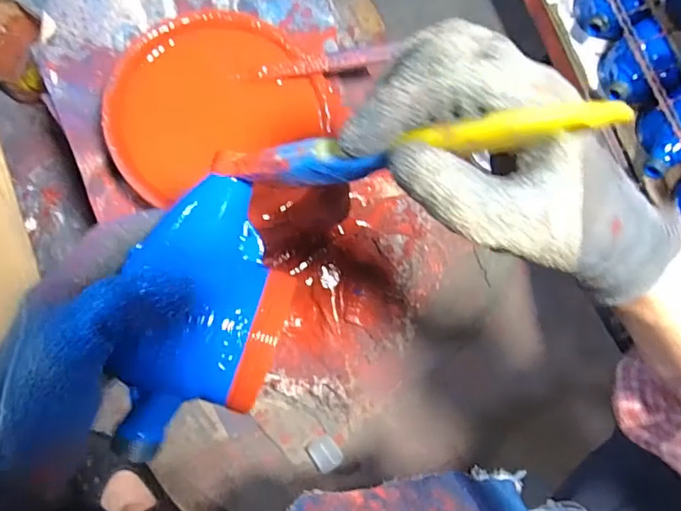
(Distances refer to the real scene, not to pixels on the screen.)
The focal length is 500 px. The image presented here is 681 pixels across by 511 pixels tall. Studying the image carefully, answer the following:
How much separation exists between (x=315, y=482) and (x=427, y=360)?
215 millimetres

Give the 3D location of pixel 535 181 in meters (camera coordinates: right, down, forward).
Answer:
(0.072, -0.028, 0.187)

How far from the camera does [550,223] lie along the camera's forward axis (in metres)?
0.193

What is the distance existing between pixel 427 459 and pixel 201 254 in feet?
1.799

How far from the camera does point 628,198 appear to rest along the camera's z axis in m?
0.209

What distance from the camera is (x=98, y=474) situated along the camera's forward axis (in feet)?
1.924

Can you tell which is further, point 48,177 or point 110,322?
point 48,177

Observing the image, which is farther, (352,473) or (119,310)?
(352,473)

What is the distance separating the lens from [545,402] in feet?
2.330

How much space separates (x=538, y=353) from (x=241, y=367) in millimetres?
587

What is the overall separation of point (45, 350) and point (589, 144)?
22.5 cm

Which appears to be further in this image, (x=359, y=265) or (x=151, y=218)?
(x=359, y=265)

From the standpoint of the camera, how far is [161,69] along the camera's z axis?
0.416 metres

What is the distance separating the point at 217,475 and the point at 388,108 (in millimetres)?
585

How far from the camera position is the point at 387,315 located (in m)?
0.658

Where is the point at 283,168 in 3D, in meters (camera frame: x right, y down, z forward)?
(-0.026, -0.039, 0.230)

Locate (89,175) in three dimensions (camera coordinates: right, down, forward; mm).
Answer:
(-218, -70, 437)

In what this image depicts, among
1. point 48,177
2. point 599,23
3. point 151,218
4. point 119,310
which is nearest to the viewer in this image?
point 119,310

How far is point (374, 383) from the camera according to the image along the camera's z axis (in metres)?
0.668

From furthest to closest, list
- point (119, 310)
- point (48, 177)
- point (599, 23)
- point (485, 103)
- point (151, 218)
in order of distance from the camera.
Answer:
1. point (48, 177)
2. point (599, 23)
3. point (151, 218)
4. point (119, 310)
5. point (485, 103)

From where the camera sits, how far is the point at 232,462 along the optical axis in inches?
25.20

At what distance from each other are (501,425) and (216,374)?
577mm

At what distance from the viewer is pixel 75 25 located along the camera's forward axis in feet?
1.408
